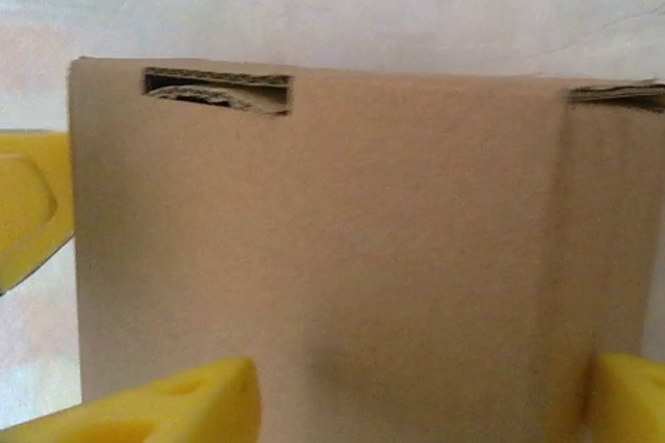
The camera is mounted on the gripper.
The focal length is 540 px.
Relative to the gripper, how far over to the left or right is the box at x=338, y=261, in cm?
left: 1.4 centimeters

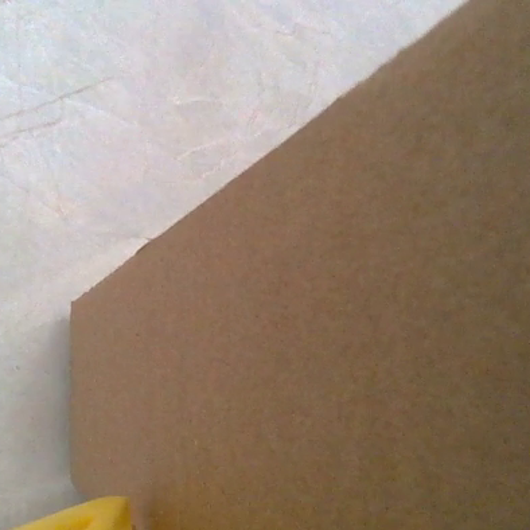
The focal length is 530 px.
Relative to the gripper, how far over to the left or right is the cardboard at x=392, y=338, in cm?
right: 1.6 centimeters

